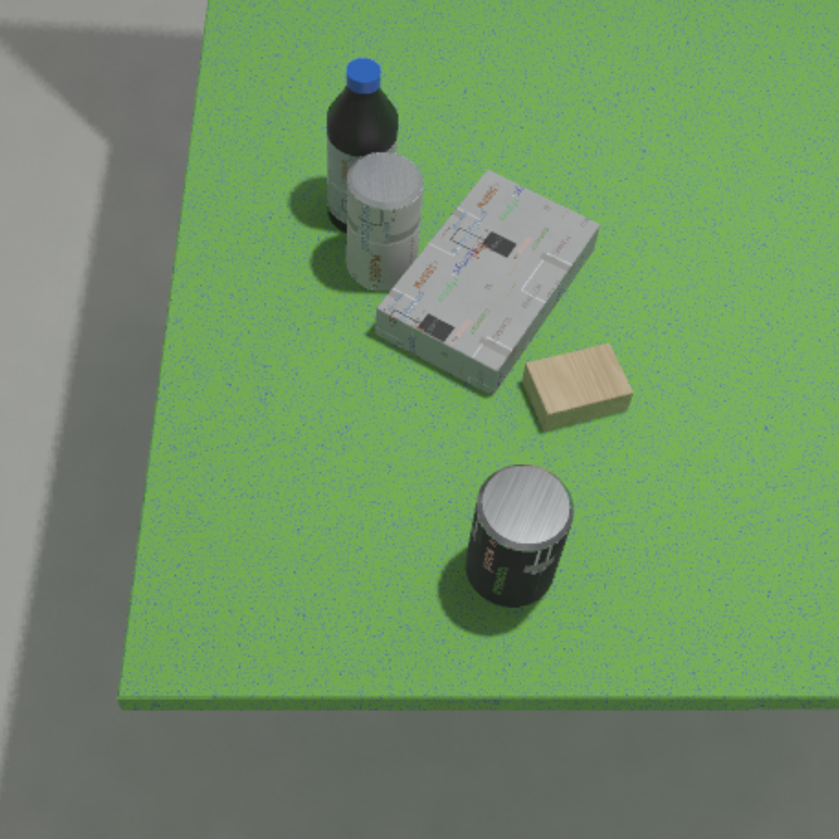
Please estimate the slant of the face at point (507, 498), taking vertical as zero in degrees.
90 deg
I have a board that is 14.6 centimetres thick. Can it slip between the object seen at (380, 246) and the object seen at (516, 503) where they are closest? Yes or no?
yes
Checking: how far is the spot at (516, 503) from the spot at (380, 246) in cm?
30.0 centimetres
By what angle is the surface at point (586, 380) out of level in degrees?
0 deg
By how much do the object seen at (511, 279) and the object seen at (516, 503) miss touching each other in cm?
13.1 centimetres
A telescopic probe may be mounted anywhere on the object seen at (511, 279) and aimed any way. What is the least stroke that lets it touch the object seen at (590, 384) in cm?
1.4 centimetres
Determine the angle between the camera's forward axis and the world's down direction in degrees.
32 deg
